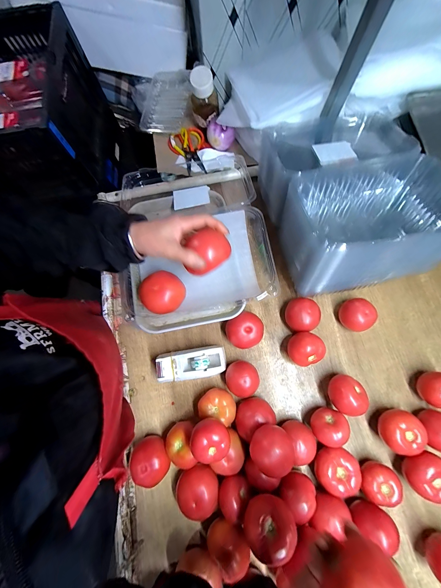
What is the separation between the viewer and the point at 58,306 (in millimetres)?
313

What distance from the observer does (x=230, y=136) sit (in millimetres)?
606

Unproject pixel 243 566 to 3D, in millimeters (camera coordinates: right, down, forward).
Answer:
(39, 449, 369)

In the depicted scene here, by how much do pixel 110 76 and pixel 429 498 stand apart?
1.303 meters

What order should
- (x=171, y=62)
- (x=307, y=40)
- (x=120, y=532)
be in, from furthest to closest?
(x=171, y=62), (x=307, y=40), (x=120, y=532)

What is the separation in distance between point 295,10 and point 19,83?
0.709 metres

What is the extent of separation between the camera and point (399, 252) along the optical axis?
40.6 centimetres

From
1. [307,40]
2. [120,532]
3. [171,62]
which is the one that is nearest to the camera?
[120,532]

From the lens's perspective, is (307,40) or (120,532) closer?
(120,532)

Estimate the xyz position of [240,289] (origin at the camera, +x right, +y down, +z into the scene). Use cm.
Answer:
(3.7, -0.9, 42.1)

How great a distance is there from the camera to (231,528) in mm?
387

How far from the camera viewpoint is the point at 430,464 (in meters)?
0.402

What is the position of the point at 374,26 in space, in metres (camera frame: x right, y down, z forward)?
(0.260, -0.450, 0.377)

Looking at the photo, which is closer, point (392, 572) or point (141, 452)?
point (392, 572)

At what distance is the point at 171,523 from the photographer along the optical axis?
0.439 meters

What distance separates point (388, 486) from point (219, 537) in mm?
314

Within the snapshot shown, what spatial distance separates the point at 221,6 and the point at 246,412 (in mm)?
860

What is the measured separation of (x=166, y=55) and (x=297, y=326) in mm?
936

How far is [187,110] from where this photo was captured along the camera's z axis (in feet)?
2.124

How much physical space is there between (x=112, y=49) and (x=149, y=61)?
4.29 inches

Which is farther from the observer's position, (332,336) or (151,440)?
(332,336)

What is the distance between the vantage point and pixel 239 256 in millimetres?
434

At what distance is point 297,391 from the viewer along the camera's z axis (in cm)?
49.0
